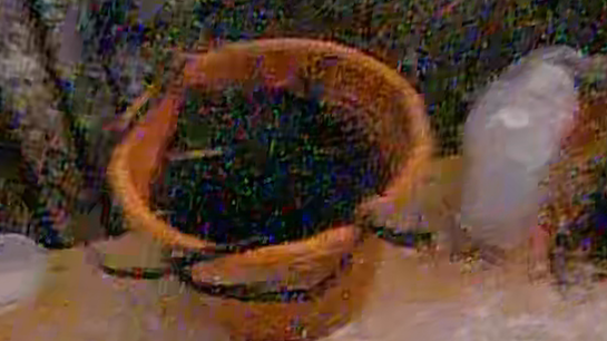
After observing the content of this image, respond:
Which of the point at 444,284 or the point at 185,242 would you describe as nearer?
the point at 185,242

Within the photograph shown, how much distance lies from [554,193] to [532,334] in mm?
151

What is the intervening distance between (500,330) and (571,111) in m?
0.233

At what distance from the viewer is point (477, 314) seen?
904mm

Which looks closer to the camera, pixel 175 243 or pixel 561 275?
pixel 175 243

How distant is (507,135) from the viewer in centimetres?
87.4

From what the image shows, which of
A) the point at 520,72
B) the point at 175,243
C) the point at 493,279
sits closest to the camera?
the point at 175,243

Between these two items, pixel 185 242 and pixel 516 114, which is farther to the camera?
pixel 516 114

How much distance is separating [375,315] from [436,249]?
0.319 feet

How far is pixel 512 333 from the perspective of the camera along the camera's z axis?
0.889 m

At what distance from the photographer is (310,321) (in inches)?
35.23

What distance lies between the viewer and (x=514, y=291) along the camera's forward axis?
91.7 cm

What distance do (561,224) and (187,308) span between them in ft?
1.341

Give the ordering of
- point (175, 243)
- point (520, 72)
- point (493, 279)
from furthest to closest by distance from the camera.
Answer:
1. point (493, 279)
2. point (520, 72)
3. point (175, 243)

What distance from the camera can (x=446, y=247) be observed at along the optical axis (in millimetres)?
923

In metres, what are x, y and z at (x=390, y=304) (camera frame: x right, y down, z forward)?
(0.089, 0.138, 0.901)

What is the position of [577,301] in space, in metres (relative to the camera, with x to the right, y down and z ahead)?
(0.287, 0.137, 0.912)

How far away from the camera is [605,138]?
0.902 m

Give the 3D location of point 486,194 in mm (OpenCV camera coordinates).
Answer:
(190, 25, 908)

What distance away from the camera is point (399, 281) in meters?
0.916

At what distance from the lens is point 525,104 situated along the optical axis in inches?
33.88

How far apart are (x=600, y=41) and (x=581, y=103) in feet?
0.221

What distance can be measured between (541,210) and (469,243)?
0.285 feet
